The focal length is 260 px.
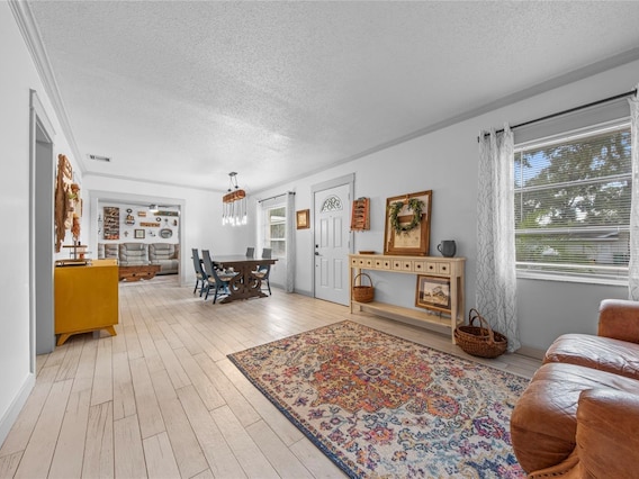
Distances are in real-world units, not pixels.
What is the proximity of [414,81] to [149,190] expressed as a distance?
5857mm

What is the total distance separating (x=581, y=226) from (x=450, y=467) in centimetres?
219

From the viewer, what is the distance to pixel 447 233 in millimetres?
2976

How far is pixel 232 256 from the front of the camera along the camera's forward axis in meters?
5.63

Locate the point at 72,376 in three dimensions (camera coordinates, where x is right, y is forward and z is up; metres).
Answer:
(-1.93, 2.09, -1.07)

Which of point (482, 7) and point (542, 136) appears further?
point (542, 136)

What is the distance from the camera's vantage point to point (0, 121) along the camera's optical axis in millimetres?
1459

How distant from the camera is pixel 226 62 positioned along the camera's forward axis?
79.1 inches

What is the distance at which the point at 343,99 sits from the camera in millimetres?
2556

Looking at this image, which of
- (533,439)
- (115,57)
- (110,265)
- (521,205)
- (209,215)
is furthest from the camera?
(209,215)

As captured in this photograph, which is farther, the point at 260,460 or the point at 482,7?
the point at 482,7

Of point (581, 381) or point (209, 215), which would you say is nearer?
point (581, 381)

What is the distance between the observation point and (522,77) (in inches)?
85.1

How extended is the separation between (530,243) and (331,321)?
2364 millimetres

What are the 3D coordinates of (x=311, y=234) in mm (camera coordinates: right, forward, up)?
(-153, 5025, 94)

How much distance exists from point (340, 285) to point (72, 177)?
412 centimetres

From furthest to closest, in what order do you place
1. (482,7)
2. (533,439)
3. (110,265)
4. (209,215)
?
(209,215) → (110,265) → (482,7) → (533,439)

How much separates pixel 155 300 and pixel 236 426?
413 centimetres

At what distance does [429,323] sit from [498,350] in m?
0.81

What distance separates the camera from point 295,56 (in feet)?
6.38

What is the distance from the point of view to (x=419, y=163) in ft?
10.7

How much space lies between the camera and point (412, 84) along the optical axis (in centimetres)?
230

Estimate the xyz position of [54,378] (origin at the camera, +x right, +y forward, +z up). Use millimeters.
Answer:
(-2036, 2057, -1071)
